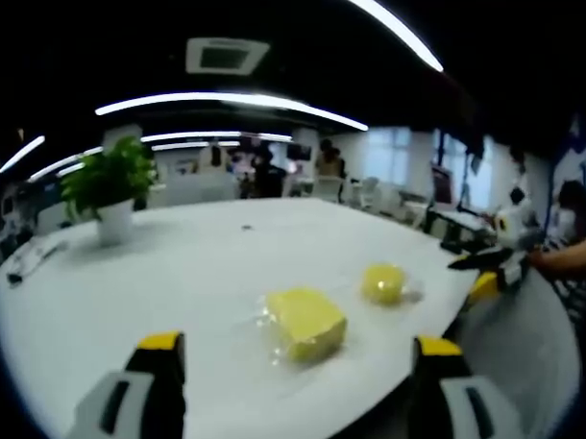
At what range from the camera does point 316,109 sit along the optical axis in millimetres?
4300

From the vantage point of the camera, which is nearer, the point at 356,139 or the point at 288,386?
the point at 288,386

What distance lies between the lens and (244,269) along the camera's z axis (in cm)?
38.1

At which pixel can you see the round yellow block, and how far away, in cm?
[382, 282], 28.8 cm

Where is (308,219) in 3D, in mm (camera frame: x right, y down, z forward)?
(64, 0, 808)

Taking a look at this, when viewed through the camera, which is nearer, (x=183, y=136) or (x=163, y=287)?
(x=163, y=287)

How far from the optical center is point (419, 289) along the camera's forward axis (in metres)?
0.330

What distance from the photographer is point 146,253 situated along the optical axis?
40.6 cm

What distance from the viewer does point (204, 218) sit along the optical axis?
2.399ft

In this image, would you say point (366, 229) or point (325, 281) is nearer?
point (325, 281)

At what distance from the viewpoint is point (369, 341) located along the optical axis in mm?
210

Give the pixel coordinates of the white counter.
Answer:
(194, 252)

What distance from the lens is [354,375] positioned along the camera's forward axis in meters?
0.161

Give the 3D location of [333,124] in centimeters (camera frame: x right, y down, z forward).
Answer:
(116.5, -283.4, 539.0)

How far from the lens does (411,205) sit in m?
2.072

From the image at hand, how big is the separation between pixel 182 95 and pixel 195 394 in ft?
14.496

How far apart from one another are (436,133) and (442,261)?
4666mm

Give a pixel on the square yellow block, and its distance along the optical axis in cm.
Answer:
[306,324], 19.4 cm

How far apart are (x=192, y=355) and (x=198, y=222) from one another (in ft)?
1.913

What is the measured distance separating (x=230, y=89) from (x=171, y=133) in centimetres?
250.1
